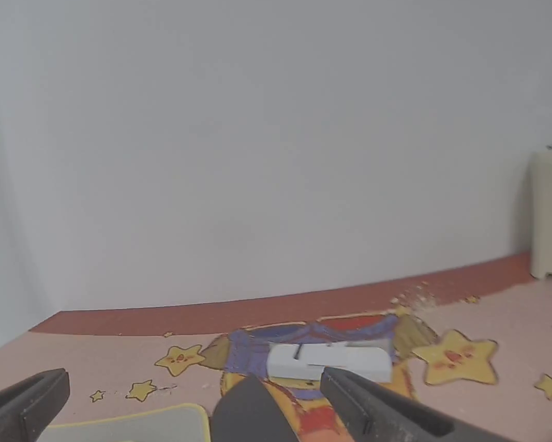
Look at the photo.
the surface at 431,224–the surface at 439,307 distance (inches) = 5
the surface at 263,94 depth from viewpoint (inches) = 16
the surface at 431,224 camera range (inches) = 16
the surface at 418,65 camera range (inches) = 14
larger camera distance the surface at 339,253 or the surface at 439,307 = surface at 339,253
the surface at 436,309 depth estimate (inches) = 12
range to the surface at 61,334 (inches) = 16
